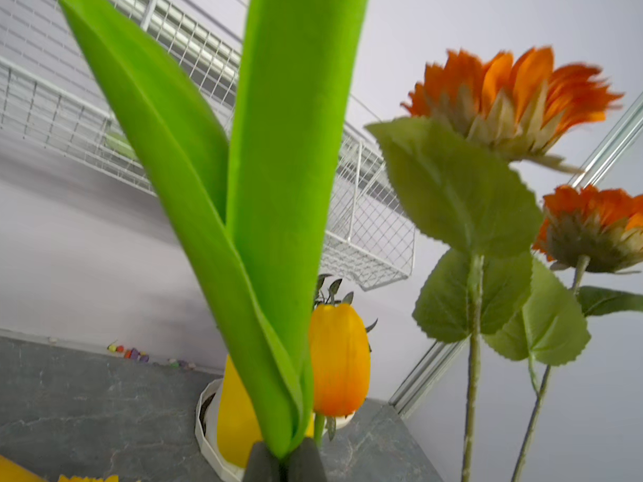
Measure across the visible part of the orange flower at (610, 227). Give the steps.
True size: about 6.7 cm
Endpoints: (603, 271), (618, 189)
Size in the image = sqrt((618 - 603)^2 + (271 - 189)^2) = 83 px
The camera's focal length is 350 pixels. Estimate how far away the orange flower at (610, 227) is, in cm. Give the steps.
Depth = focal length * true size / size in the image = 350 * 6.7 / 83 = 28.3 cm
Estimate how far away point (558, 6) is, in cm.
49.2
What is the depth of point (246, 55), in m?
0.065
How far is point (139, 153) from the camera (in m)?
0.069
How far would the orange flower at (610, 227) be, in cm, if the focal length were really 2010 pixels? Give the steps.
Depth = focal length * true size / size in the image = 2010 * 6.7 / 83 = 162.3 cm
